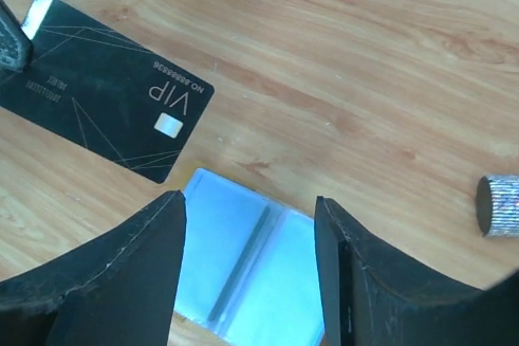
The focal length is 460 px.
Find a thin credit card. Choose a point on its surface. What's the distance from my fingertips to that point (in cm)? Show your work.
Where the fingertips would meet: pixel (247, 203), depth ≈ 14.9 cm
Thin credit card: pixel (97, 88), depth ≈ 20.0 cm
Ahead = object depth - fingertip depth = 20.0 - 14.9 = 5.1 cm
Right of the fingertips ≈ -6.8 cm
Down from the fingertips ≈ -4.5 cm
Total distance = sqrt(ahead^2 + right^2 + down^2) = sqrt(5.1^2 + (-6.8)^2 + (-4.5)^2) = 9.6 cm
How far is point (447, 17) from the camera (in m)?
0.363
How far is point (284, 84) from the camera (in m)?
0.361
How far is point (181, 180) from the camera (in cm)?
34.3
